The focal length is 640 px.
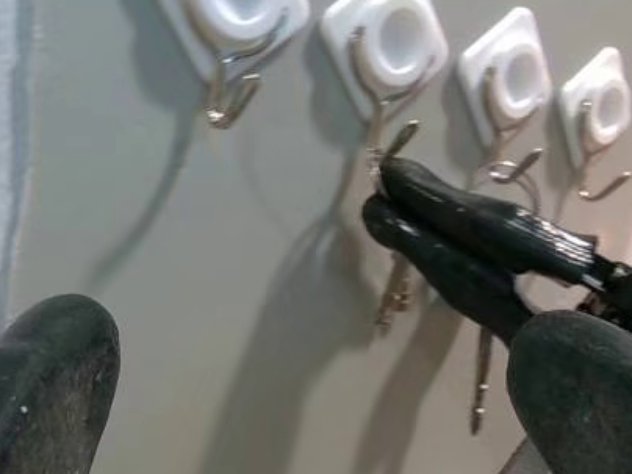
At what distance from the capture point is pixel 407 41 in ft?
0.718

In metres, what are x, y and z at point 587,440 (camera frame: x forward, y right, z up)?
(0.083, 0.035, -0.026)

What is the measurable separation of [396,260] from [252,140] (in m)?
0.077

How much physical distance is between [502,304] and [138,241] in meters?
0.110

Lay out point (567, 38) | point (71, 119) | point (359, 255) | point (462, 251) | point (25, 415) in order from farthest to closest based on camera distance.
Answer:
1. point (567, 38)
2. point (359, 255)
3. point (462, 251)
4. point (71, 119)
5. point (25, 415)

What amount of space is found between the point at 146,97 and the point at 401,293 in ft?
0.404

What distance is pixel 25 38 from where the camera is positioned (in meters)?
0.159

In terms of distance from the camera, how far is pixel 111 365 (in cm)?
9.3

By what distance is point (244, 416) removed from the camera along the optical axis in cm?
21.8

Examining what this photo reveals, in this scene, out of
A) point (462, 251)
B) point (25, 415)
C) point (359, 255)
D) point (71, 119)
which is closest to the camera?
point (25, 415)

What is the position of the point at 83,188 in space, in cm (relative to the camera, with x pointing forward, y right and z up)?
(17.3, -6.4, 1.3)

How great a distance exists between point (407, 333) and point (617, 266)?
0.311ft

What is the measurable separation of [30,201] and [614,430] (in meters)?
0.147

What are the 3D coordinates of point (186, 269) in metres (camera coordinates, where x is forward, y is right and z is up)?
(0.194, -0.040, -0.010)

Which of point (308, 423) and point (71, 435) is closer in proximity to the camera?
point (71, 435)

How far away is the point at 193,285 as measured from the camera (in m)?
0.197

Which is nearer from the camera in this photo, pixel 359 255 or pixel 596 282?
pixel 596 282

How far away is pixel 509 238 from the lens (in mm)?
187

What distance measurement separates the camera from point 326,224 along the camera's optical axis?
223 millimetres

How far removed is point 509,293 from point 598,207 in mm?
145

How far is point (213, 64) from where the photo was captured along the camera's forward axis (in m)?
0.185

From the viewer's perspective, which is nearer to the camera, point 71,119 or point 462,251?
point 71,119

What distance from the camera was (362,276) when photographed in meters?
0.237
